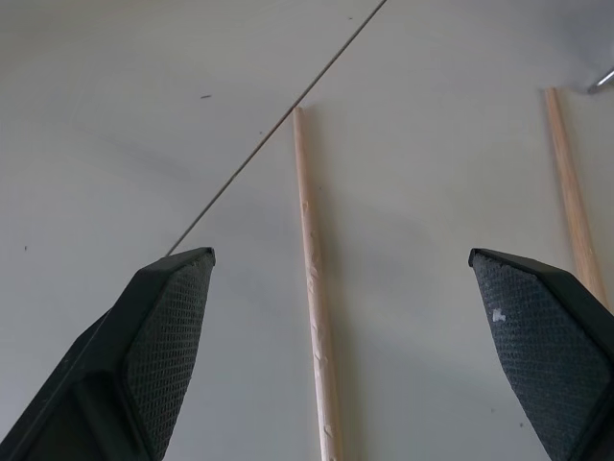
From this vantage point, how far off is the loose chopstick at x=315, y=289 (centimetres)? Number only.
13.9

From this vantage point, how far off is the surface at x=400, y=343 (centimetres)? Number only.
13.2

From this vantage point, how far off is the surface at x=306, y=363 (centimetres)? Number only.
13.2

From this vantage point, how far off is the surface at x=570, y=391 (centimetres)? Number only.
6.5

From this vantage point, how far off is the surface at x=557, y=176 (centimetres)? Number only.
14.6

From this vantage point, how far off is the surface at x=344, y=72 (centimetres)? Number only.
16.5

